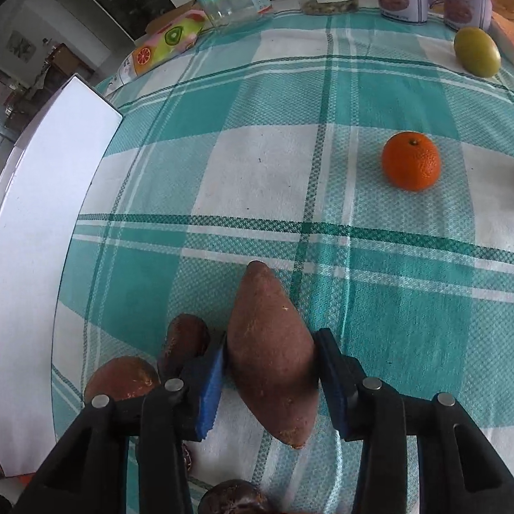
- Give your best guess for how wide the brown sweet potato is. Use a full sentence.
- The brown sweet potato measures 3.7 centimeters across.
- How far from the camera would you say the brown sweet potato is? Use a full sentence.
- The camera sees the brown sweet potato at a depth of 9.6 centimeters.
